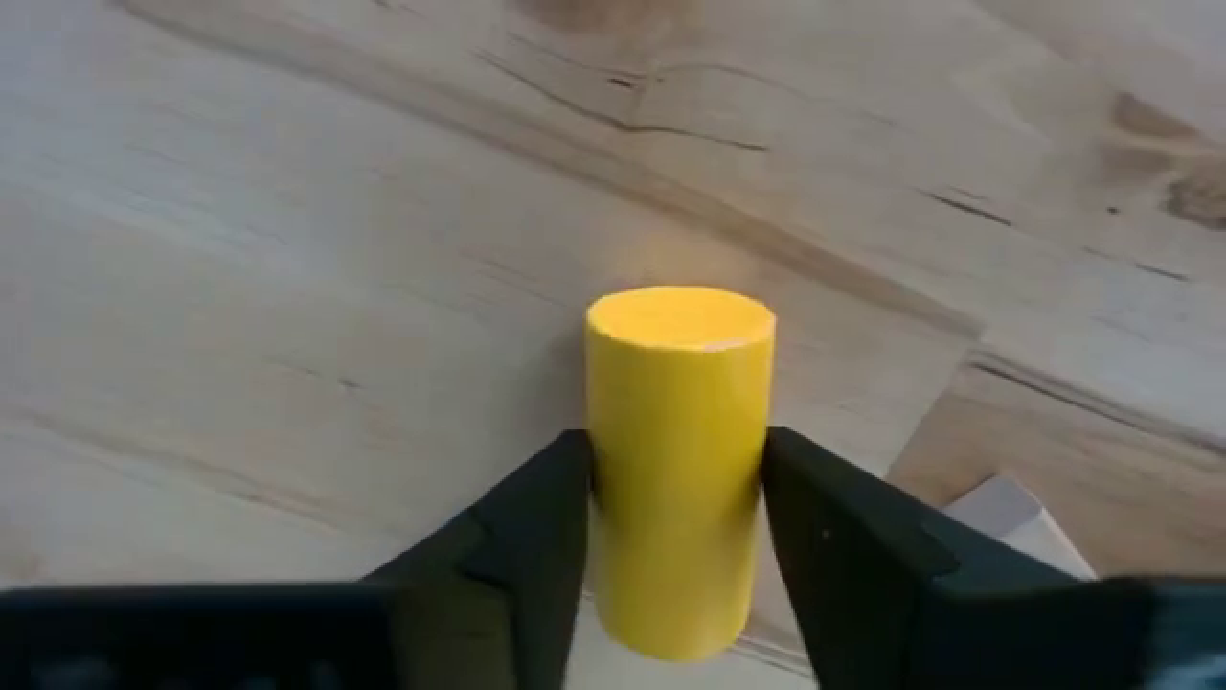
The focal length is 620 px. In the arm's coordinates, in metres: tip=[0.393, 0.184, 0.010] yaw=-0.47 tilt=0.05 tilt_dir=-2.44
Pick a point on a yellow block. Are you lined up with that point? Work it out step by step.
Yellow block: at (679, 338)
Going straight down, the gripper lands at: (686, 452)
Gap right in the picture: about -0.003 m
Gap up in the picture: about 0.025 m
Picture right, in the arm's axes = (cos(yaw), sin(yaw)) = (cos(-0.47), sin(-0.47)) = (0.892, -0.453)
Picture up, in the arm's axes = (-sin(yaw), cos(yaw)) = (0.453, 0.892)
Move = gap right * picture right + gap up * picture up = -0.003 * (0.892, -0.453) + 0.025 * (0.453, 0.892) = (0.009, 0.024) m
New position = tip + move = (0.393, 0.184) + (0.009, 0.024) = (0.402, 0.208) m
Length of the move = sqrt(0.009^2 + 0.024^2) = 0.026 m
Lined up (within 0.02 m)? 0.026 >= 0.02, so no
